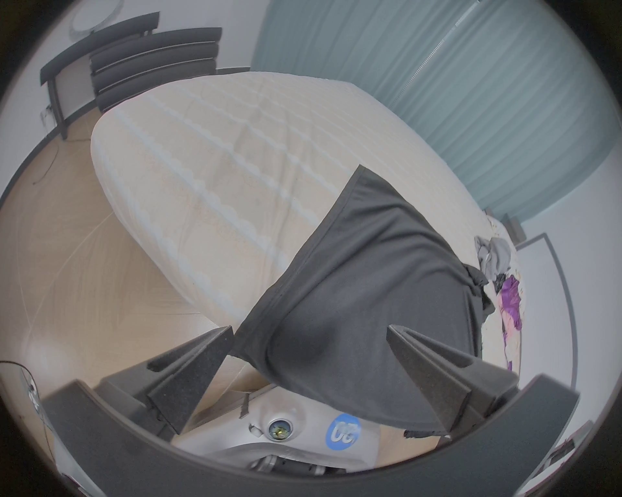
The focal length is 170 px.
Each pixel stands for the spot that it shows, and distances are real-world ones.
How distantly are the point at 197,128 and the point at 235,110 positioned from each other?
10.2 centimetres

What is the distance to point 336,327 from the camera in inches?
6.77

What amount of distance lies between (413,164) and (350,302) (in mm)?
574

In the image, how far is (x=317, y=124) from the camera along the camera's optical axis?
345 mm

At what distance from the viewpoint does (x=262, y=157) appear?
23.4 cm

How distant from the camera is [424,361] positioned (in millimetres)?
54

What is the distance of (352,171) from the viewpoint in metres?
0.311

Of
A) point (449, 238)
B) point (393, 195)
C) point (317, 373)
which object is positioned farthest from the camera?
point (449, 238)

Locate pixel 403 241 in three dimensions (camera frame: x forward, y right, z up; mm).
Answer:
(280, 169, 13)

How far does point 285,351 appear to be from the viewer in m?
0.155

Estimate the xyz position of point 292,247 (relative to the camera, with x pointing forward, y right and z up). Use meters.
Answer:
(0.197, -0.022, 0.002)

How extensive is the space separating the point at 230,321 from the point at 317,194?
0.205m

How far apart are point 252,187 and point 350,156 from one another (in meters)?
0.239

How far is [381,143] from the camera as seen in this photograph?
1.480 ft

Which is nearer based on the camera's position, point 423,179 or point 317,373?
point 317,373

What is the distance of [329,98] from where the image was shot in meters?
0.490

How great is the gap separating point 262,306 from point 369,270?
0.144 meters

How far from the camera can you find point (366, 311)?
194 millimetres

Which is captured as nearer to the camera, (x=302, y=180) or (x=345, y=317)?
(x=345, y=317)

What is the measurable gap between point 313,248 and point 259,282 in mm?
75

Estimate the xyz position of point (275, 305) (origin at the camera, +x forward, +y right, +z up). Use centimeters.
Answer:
(16.3, -3.5, -5.7)

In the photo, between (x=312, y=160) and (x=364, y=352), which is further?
(x=312, y=160)

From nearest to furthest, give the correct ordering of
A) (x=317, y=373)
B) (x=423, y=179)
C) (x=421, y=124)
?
(x=317, y=373), (x=423, y=179), (x=421, y=124)
